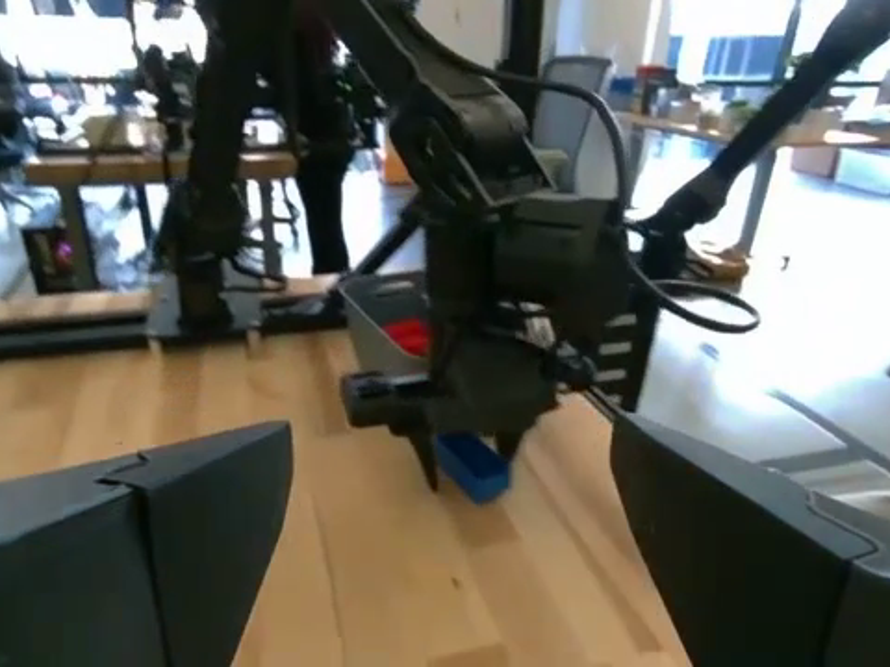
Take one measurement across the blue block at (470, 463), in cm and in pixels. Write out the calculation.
Actual span: about 3.6 cm
Opposite edges: (455, 479), (487, 447)
Span in pixels = sqrt((487 - 455)^2 + (479 - 447)^2) = 45 px
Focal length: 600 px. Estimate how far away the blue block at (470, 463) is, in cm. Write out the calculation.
Depth = focal length * actual span / span in pixels = 600 * 3.6 / 45 = 48.0 cm
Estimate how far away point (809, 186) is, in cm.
509.6
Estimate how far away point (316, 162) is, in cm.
209.4
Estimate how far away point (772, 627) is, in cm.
6.7
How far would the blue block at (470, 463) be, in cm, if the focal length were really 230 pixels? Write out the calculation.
Depth = focal length * actual span / span in pixels = 230 * 3.6 / 45 = 18.4 cm
